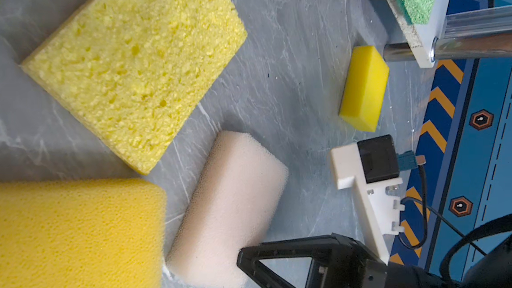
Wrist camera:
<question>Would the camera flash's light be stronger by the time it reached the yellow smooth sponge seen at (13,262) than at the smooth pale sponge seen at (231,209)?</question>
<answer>yes</answer>
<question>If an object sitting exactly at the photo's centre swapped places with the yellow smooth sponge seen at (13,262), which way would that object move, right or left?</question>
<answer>left</answer>
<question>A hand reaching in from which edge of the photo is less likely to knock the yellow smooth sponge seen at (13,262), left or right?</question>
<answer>right</answer>
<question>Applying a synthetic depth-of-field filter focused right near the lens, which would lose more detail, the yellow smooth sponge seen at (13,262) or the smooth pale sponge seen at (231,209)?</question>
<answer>the smooth pale sponge</answer>
